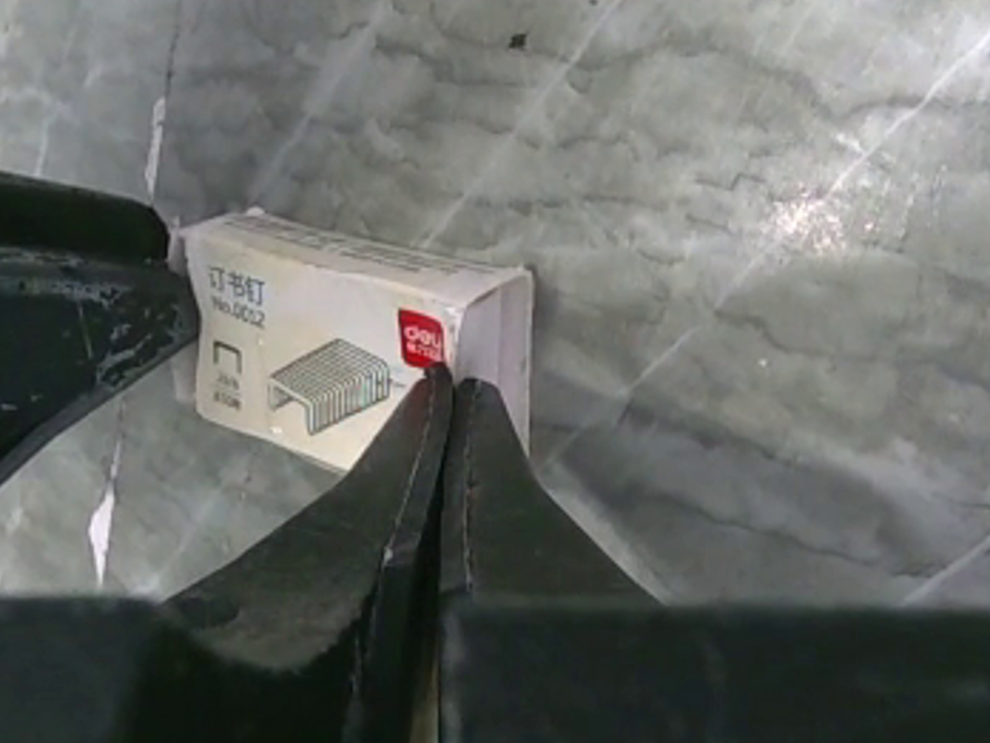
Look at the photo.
1. Estimate the left/right move needed to align the gripper with the box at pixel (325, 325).
1.8 cm left.
2. What advance is still needed to bring the fingertips level with the box?
About 1.3 cm.
